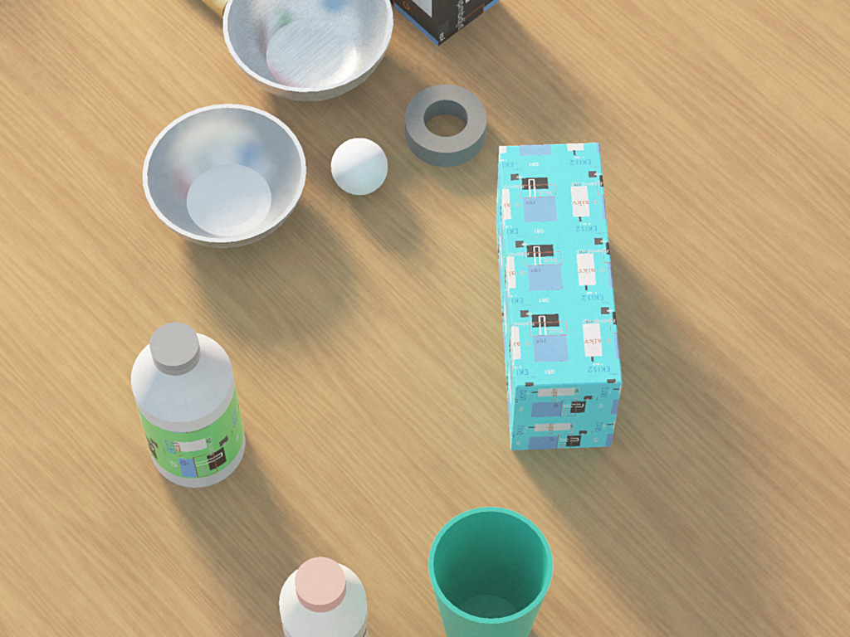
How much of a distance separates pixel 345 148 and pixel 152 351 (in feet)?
0.864

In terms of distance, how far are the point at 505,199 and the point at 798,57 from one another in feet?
0.990

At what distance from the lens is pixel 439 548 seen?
1.254m

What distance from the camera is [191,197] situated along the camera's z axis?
149.0 cm

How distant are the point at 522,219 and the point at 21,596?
40.5cm

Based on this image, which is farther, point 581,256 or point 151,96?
point 151,96

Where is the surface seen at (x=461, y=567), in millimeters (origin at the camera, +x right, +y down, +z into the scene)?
(22, 155, 1305)

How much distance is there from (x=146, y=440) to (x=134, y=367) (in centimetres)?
10.2

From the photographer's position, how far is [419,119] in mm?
1504

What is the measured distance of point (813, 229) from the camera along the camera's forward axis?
4.858ft

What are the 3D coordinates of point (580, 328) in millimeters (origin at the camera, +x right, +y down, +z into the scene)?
(99, 6, 1335)

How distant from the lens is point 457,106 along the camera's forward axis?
1.514 metres

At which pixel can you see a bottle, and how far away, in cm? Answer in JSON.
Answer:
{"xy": [324, 601], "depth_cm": 123.1}

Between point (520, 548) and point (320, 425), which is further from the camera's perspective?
point (320, 425)

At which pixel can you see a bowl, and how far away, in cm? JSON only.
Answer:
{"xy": [224, 175], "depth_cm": 149.9}

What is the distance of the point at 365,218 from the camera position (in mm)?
1487

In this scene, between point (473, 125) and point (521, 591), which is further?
point (473, 125)

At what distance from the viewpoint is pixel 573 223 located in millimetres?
1372

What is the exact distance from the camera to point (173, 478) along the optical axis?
4.541 feet
